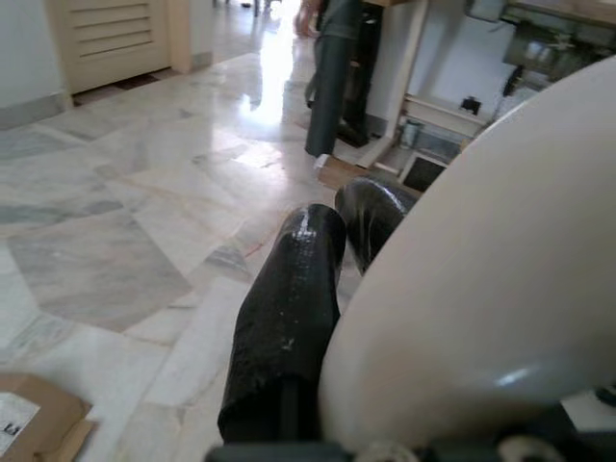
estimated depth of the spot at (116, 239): 1038 millimetres.
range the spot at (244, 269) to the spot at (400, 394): 976 millimetres.
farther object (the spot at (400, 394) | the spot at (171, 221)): The spot at (171, 221).
